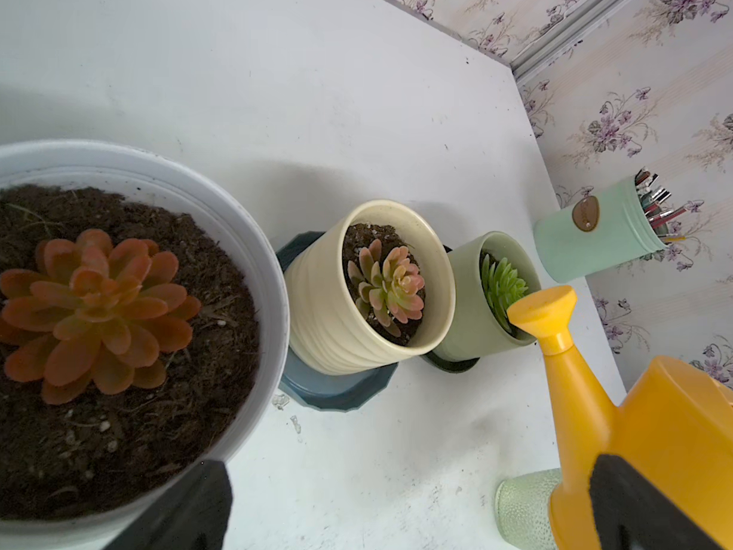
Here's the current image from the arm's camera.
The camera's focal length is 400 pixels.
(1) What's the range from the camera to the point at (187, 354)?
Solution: 18.7 cm
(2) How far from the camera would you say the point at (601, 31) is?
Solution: 70.4 cm
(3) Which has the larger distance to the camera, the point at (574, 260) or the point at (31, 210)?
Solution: the point at (574, 260)
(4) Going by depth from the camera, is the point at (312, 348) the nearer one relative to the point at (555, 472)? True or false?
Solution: true
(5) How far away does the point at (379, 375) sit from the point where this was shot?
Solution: 34.4 cm
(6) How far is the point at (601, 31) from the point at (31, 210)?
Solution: 89.4 cm
